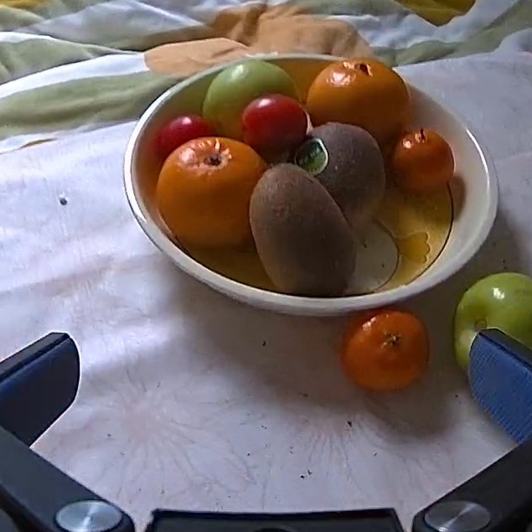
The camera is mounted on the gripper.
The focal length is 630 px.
Would the white bowl at (477, 235) mostly fit inside a crop of the image's left half?
no
If the loose green apple were pushed a little toward the left edge of the frame, would it get farther from the centre?
no
A point further along the ray from the loose green apple past the loose mandarin at (386, 348) lies on which side of the loose mandarin at (386, 348), left or right?
left
To drag the white bowl at (477, 235) away from the centre of the photo, which way should it be pulled, right or left?
right
